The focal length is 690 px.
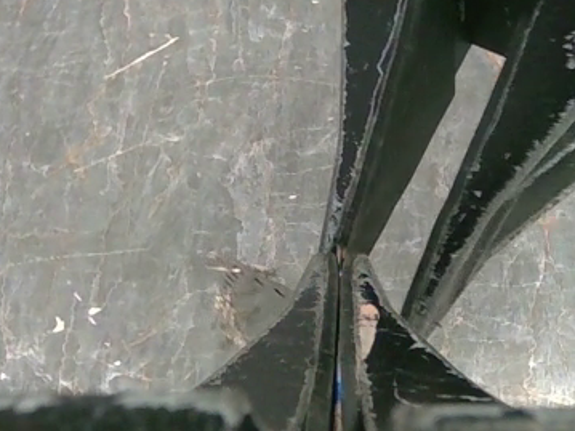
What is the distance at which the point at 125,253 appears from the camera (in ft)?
1.67

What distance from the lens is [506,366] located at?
43.6 cm

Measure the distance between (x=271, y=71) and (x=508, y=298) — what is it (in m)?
0.26

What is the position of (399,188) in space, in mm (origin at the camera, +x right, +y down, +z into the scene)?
(26, -6, 159)

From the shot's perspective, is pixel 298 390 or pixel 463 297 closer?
pixel 298 390

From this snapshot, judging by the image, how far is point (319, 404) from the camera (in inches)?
2.97

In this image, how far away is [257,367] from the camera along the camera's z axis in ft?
0.29

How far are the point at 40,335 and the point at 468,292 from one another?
0.953 ft

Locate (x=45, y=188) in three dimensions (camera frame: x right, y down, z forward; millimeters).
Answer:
(-181, -21, 540)

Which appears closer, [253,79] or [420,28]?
[420,28]

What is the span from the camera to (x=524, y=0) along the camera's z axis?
139 mm

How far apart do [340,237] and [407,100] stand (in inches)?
1.31

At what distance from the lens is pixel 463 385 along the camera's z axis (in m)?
0.08

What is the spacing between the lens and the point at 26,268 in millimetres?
513

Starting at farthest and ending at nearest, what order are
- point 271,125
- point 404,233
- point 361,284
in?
point 271,125 > point 404,233 > point 361,284

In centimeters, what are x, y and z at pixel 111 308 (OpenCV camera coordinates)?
(-11.9, 6.3, 49.1)

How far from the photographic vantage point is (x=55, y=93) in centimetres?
58.0

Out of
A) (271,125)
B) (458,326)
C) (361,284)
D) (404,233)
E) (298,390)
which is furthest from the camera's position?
(271,125)

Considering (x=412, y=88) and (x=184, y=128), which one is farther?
(x=184, y=128)

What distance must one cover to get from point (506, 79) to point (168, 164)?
17.16 inches

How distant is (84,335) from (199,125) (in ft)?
0.58

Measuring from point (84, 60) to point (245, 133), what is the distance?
16.3cm

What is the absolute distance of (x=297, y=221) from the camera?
19.73 inches
